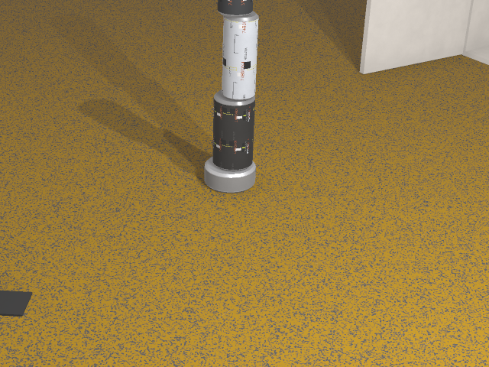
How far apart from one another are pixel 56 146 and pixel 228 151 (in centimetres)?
34.9

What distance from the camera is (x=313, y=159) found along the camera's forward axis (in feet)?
4.982

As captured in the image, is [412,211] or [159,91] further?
[159,91]

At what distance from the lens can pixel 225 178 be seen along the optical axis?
4.532 ft

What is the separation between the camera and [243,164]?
4.544ft

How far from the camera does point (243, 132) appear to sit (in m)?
1.358

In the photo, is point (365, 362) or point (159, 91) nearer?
point (365, 362)

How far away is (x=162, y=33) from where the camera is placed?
2.107 m

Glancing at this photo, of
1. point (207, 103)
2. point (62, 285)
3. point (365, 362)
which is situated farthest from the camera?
point (207, 103)

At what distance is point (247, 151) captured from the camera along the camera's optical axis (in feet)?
4.524

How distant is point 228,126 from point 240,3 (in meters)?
0.198

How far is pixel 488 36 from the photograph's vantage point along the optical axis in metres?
2.059

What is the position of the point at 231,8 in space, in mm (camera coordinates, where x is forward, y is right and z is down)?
(1262, -20, -259)

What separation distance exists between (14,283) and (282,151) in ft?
1.889

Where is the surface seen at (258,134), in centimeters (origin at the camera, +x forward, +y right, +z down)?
(160.5, 2.7, -9.2)

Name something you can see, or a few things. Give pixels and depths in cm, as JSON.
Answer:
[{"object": "can", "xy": [228, 178], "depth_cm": 138.1}]

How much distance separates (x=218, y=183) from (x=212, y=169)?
0.083 feet

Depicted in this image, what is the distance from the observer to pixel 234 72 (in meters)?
1.310
